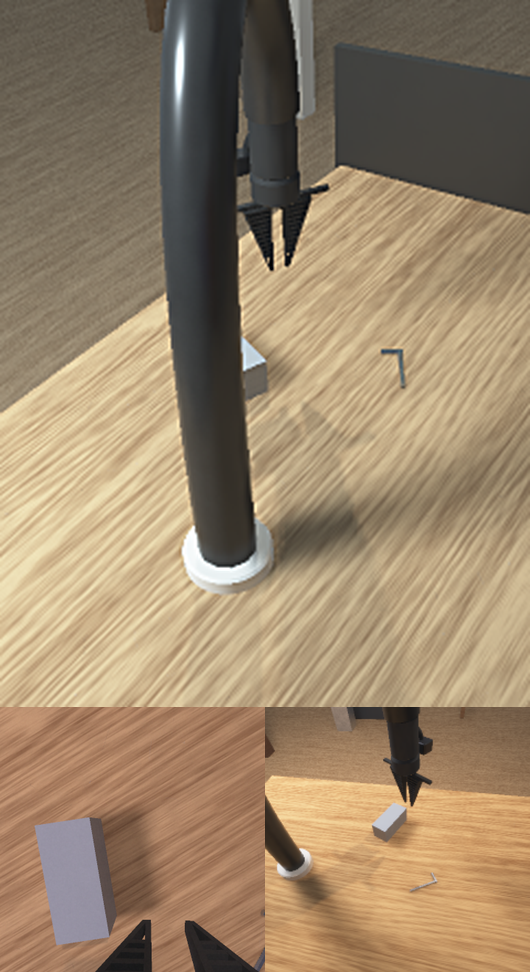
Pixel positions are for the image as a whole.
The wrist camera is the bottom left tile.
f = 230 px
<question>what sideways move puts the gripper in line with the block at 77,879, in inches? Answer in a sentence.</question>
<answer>Measured left/right from the fingertips, the block at 77,879 sits 2.8 inches left.</answer>
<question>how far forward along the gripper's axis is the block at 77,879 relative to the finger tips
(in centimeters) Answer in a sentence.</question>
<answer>The remaining forward travel before the fingers are even with the block at 77,879 is 9.0 centimeters.</answer>
